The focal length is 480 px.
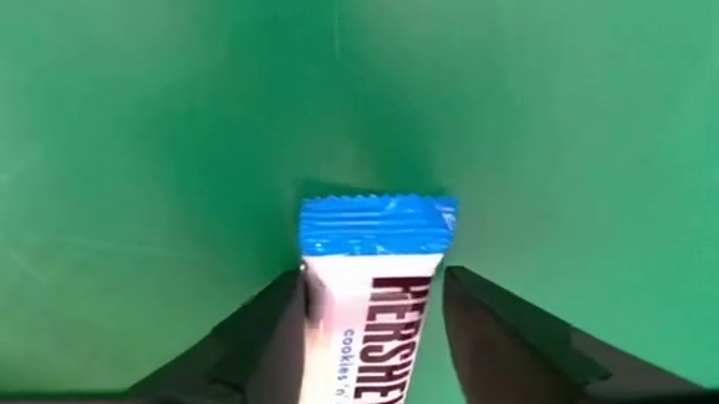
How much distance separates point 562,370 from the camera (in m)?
0.064

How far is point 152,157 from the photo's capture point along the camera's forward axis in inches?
3.45

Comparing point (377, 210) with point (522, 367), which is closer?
point (522, 367)

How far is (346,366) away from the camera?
10.6cm

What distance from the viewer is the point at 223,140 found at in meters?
0.089

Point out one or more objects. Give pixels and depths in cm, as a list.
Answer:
- blue-and-white candy (373, 338): 10.3 cm

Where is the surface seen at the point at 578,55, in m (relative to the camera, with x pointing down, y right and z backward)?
(-0.027, 0.041, -0.094)

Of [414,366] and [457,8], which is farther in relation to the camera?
[414,366]

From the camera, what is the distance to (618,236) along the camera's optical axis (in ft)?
0.384

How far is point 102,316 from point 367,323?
0.059 meters

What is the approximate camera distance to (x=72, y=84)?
0.079 metres

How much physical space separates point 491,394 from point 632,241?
60 millimetres

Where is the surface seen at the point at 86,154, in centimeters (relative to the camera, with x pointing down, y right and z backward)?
(-0.9, -5.0, -8.5)

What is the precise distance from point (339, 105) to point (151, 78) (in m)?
0.034

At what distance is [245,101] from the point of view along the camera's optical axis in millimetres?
87

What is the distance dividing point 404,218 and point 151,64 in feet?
0.179

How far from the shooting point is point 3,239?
9.0cm
